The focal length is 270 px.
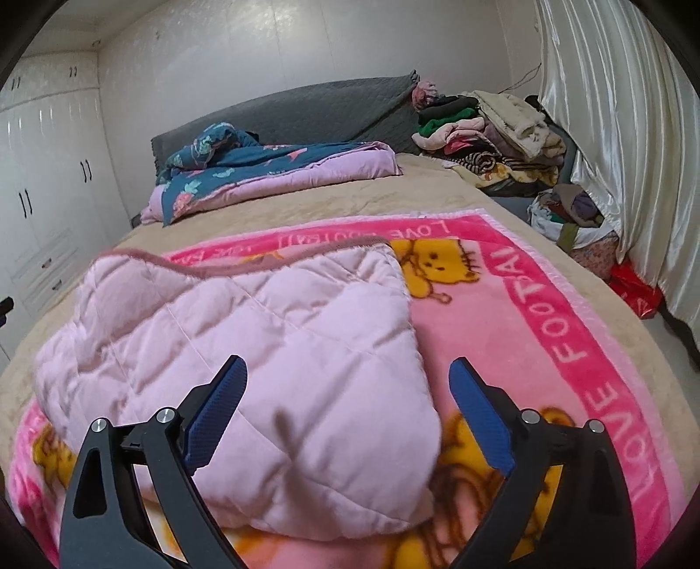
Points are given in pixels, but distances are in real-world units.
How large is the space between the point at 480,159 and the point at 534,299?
1.224 m

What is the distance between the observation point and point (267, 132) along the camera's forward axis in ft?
5.310

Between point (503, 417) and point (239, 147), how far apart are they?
67.95 inches

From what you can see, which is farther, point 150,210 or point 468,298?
point 150,210

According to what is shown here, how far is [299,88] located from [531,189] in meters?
1.738

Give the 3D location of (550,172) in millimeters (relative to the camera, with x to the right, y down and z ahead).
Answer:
(1215, -689, 1164)

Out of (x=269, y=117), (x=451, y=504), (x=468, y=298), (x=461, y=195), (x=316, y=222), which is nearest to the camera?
(x=451, y=504)

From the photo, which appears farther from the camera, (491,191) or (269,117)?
(269,117)

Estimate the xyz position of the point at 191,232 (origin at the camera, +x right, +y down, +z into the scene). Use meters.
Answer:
(-0.617, -0.214, 0.911)

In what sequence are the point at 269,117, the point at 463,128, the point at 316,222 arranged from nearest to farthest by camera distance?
1. the point at 316,222
2. the point at 463,128
3. the point at 269,117

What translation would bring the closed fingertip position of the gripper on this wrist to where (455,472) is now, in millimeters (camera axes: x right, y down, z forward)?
(82, 108, 30)

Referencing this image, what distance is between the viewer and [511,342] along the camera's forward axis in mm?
267

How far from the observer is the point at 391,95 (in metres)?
1.511

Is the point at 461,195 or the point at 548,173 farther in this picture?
the point at 548,173

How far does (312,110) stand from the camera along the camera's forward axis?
1.579m

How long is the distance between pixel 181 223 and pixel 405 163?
1171 millimetres

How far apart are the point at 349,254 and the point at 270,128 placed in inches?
72.35

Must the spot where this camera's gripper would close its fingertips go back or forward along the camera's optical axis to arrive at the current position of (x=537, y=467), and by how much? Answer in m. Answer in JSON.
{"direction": "back", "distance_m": 0.086}

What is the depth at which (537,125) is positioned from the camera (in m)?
1.033

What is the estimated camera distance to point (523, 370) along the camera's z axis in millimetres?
230

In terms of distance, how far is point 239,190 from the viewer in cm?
107.9

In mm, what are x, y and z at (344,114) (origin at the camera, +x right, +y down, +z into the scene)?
(-32, -1192, 1584)

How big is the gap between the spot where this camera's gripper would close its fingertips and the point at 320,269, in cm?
12.2

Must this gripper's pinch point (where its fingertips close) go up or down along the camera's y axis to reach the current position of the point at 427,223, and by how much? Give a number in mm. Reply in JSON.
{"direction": "up", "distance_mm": 179}

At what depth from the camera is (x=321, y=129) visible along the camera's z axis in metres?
1.622

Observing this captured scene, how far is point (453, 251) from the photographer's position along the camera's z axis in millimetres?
436

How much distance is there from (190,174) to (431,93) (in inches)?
62.00
